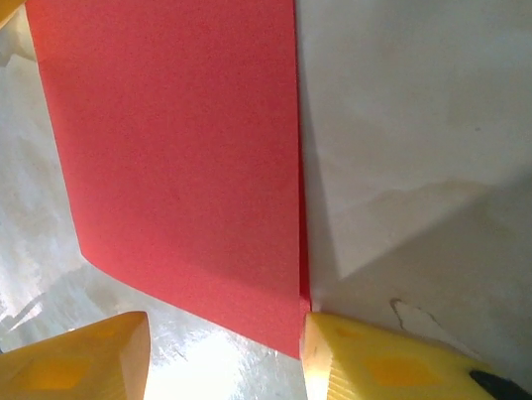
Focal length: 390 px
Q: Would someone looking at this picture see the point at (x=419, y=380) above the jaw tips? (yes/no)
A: no
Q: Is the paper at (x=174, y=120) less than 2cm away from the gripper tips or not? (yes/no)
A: no
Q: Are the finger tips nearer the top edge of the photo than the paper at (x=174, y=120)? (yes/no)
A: no
